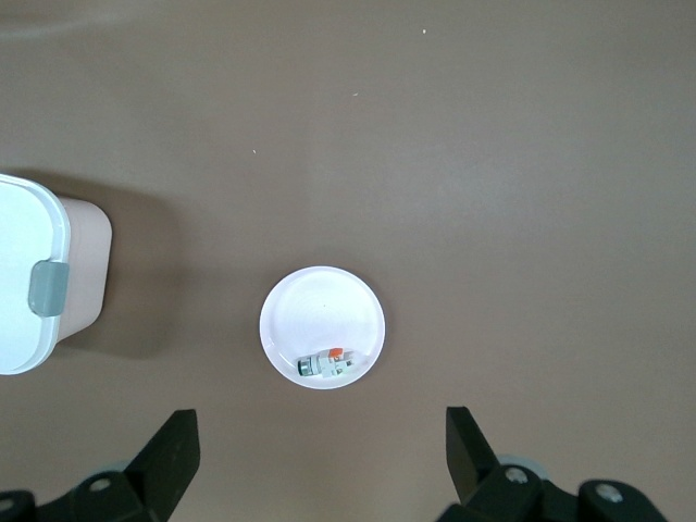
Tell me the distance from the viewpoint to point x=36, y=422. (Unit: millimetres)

around 667 millimetres

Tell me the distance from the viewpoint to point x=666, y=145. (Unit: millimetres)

around 587 millimetres

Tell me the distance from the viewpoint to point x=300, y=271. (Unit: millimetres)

around 613 millimetres

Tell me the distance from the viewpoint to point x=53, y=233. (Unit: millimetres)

around 482 millimetres

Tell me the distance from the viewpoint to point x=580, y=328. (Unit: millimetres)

around 616 millimetres

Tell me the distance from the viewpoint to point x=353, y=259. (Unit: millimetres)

around 623 millimetres

